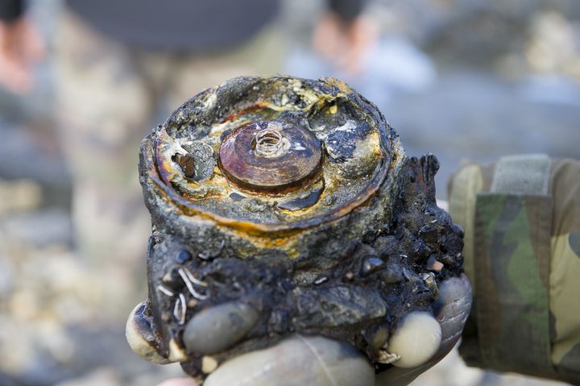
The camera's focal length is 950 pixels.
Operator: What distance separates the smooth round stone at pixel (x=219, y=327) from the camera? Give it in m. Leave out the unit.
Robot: 0.400
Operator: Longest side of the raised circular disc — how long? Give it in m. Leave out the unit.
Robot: 0.048
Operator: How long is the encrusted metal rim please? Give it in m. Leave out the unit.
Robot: 0.106
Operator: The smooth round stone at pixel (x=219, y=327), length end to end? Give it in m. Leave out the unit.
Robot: 0.033
